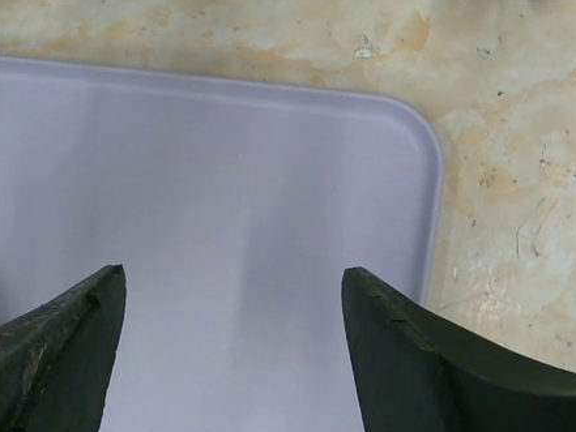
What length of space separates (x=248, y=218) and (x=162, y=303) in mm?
63

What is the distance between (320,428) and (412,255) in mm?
95

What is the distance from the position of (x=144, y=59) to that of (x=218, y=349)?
0.161 meters

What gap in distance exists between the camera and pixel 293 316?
256mm

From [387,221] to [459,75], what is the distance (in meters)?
0.080

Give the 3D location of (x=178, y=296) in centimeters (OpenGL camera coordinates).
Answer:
(-5.7, -4.2, -26.3)

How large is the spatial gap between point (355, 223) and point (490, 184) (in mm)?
66

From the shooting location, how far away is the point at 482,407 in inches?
2.69

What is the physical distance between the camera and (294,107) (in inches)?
10.29

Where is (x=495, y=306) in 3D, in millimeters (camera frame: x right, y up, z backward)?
(97, -42, -248)

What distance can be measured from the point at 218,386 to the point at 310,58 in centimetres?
17.4

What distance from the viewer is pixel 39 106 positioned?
10.93 inches

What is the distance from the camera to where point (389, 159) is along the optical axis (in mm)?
255

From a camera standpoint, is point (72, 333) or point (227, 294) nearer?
point (72, 333)

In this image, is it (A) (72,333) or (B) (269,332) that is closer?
(A) (72,333)

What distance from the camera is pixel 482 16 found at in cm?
25.6

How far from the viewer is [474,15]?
25.6 centimetres

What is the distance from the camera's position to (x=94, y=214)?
27.1 centimetres

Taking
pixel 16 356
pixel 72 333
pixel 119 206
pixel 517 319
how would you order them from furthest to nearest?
pixel 119 206 > pixel 517 319 > pixel 72 333 > pixel 16 356

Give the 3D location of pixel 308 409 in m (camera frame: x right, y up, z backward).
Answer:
(0.010, -0.094, -0.252)

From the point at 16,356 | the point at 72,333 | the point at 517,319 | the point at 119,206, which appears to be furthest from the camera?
the point at 119,206

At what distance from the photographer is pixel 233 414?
0.841ft

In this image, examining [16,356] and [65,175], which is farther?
[65,175]
